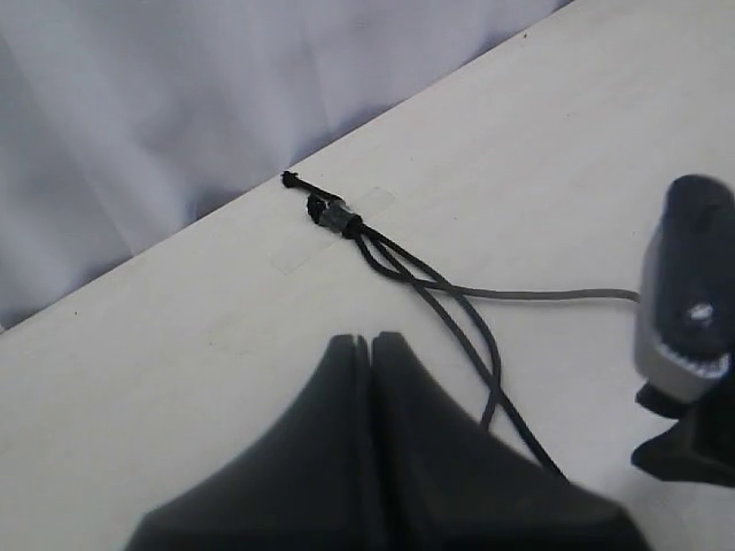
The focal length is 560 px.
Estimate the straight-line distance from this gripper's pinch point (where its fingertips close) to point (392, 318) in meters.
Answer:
0.361

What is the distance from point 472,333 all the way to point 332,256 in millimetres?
156

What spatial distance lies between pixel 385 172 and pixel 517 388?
28.6 centimetres

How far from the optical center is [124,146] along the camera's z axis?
0.517m

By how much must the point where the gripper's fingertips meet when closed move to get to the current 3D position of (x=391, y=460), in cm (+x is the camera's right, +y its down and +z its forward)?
(0.2, -0.4, -4.5)

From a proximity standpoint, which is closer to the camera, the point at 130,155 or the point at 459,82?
the point at 130,155

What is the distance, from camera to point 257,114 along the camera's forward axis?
592 millimetres

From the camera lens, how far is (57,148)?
1.572 feet

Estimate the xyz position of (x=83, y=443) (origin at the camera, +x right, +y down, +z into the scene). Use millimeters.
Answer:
(-218, 149, 440)

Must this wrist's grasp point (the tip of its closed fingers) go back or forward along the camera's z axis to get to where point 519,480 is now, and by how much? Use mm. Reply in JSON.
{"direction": "back", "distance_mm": 56}

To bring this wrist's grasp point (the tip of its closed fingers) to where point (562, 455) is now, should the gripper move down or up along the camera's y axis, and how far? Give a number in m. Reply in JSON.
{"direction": "down", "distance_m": 0.105}

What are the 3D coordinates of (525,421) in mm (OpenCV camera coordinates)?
(112, 121, 399)

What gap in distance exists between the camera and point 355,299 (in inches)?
19.65

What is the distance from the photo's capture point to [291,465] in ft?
0.224

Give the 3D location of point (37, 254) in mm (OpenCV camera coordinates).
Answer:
(-299, 4, 520)

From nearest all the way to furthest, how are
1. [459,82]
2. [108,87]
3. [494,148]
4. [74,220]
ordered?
[108,87] → [74,220] → [494,148] → [459,82]

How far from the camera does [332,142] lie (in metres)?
0.681

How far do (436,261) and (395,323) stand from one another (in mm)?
77

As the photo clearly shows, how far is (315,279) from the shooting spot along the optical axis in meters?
0.522

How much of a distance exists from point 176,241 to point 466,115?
357mm

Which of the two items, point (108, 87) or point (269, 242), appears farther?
point (269, 242)

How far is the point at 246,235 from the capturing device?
0.577m

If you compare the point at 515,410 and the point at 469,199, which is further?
the point at 469,199

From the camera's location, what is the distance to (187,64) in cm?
51.4

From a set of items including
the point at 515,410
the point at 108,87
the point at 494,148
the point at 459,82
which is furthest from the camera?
the point at 459,82

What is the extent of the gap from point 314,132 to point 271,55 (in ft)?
0.365

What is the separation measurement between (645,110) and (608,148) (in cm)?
7.9
